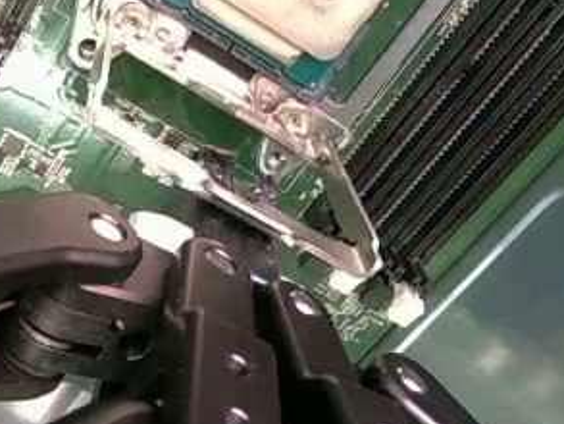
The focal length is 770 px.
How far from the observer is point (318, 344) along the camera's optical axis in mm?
120

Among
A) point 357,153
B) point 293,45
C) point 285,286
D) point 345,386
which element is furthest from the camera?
point 357,153

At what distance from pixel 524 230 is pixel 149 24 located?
0.371 feet

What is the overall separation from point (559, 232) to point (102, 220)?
0.131 metres

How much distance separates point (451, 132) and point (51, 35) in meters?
0.103

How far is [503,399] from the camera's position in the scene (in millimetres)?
192

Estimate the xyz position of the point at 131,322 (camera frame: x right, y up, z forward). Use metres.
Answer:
(-0.023, -0.017, 0.116)

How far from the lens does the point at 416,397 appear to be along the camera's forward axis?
11.8 centimetres

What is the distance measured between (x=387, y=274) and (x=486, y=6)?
0.228 feet

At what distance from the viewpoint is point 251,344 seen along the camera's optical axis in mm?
100

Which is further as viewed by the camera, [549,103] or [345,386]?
[549,103]

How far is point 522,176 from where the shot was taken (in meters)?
0.216

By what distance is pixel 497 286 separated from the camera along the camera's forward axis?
21.4cm

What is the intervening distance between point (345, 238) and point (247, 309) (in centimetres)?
8.6

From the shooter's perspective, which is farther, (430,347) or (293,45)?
(430,347)

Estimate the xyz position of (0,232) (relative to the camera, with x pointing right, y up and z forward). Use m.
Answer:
(-0.037, -0.003, 0.097)

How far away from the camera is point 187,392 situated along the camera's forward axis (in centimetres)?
8.2

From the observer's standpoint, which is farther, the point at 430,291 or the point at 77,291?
the point at 430,291

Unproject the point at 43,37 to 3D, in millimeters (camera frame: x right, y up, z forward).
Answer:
(-57, 42, 178)

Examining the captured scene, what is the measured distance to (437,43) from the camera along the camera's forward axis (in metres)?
0.195

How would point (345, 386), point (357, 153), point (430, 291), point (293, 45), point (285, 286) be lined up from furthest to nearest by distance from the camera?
point (430, 291), point (357, 153), point (293, 45), point (285, 286), point (345, 386)

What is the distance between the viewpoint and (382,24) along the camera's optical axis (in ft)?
0.620

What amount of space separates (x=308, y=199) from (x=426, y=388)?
94 mm
